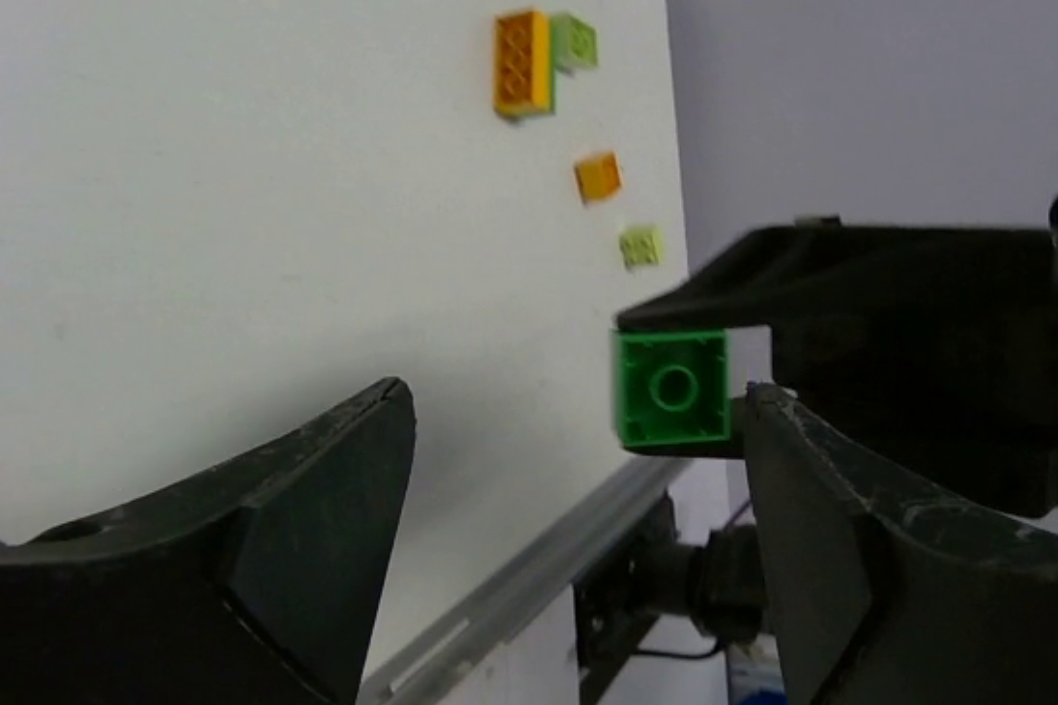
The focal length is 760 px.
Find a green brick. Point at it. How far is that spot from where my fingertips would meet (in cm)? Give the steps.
Where the fingertips would meet: at (576, 398), depth ≈ 14.9 cm
Green brick: at (670, 377), depth ≈ 21.9 cm
Forward = object depth - fingertip depth = 21.9 - 14.9 = 7.0 cm
Right of the fingertips ≈ 2.5 cm
Down from the fingertips ≈ 0.2 cm
Distance = sqrt(forward^2 + right^2 + down^2) = sqrt(7.0^2 + 2.5^2 + 0.2^2) = 7.4 cm
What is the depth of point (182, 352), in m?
0.301
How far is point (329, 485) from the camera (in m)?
0.104
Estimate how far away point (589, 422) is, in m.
0.621
